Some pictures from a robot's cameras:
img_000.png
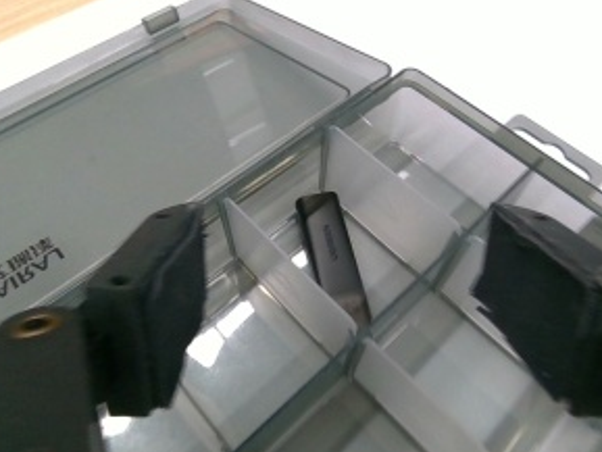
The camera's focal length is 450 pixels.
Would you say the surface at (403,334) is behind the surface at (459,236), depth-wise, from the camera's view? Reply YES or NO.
YES
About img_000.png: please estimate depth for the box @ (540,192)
about 16.9 cm
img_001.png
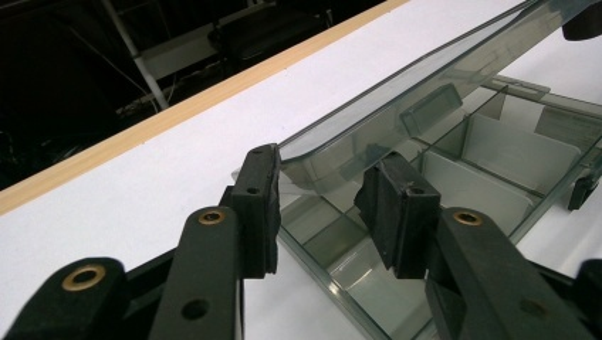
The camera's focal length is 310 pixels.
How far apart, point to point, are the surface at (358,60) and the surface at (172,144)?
about 24.4 cm
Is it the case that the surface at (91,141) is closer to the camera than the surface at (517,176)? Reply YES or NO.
NO
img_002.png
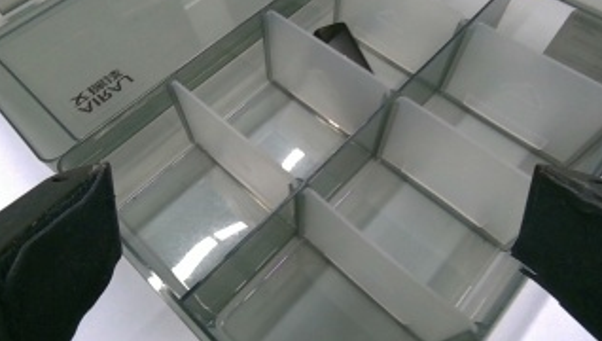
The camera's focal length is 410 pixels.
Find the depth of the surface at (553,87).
about 15.5 cm
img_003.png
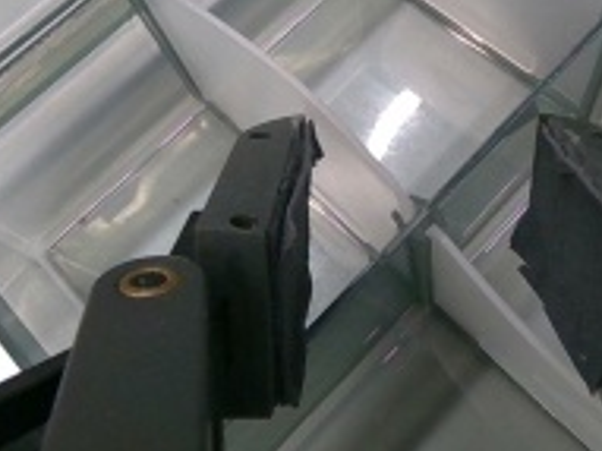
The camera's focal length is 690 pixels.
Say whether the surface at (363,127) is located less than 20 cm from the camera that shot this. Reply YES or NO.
YES
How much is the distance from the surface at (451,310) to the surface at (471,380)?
about 1.5 cm
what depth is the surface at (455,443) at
about 11.7 cm
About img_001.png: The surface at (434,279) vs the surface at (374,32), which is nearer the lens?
the surface at (434,279)
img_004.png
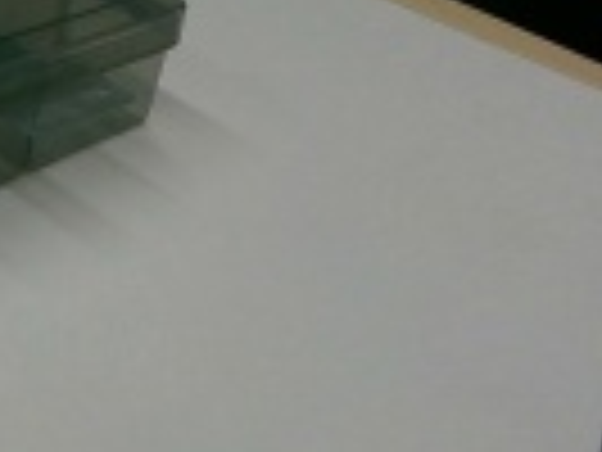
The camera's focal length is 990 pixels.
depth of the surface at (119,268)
about 27.9 cm
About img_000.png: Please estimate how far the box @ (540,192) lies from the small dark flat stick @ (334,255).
about 8.2 cm
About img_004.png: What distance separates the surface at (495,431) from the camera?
about 27.4 cm
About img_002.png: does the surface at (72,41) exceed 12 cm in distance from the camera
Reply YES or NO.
YES
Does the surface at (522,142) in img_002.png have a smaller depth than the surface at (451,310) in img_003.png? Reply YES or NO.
NO
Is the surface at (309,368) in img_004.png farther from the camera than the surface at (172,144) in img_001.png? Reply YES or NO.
NO
